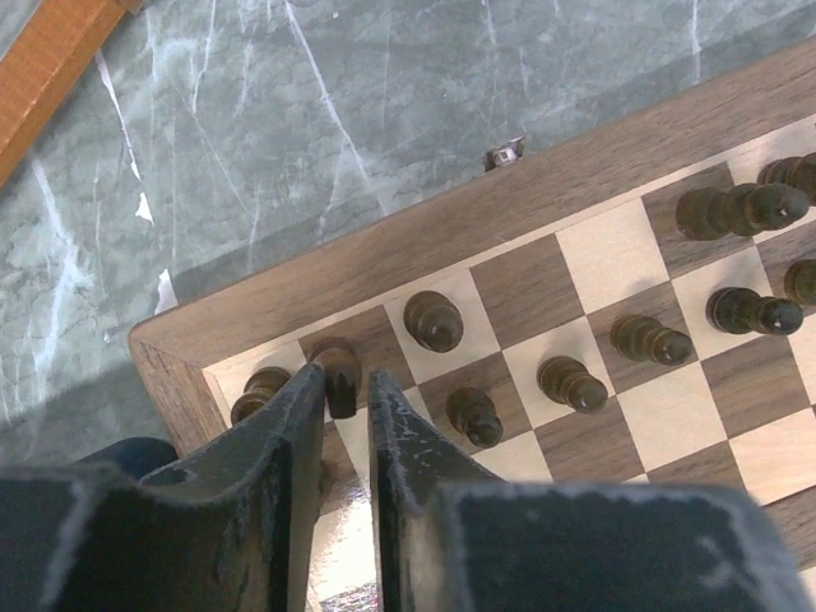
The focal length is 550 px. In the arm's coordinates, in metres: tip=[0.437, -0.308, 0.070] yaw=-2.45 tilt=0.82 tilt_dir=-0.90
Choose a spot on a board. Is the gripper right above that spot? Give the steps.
Board: at (547, 245)
Spot straight below the gripper: (347, 357)
Gap right in the picture ≈ 0.065 m
Gap up in the picture ≈ 0.037 m
Picture right, in the arm's axes = (cos(yaw), sin(yaw)) = (cos(-2.45), sin(-2.45)) = (-0.770, -0.638)
Picture up, in the arm's axes = (-sin(yaw), cos(yaw)) = (0.638, -0.770)
Move = gap right × picture right + gap up × picture up = 0.065 × (-0.770, -0.638) + 0.037 × (0.638, -0.770) = (-0.026, -0.070) m
Goal = tip + move = (0.437, -0.308) + (-0.026, -0.070) = (0.411, -0.378) m
Distance to move = √((-0.026)² + (-0.070)²) = 0.075 m
Lined up (within 0.02 m)? 0.075 ≥ 0.02, so no
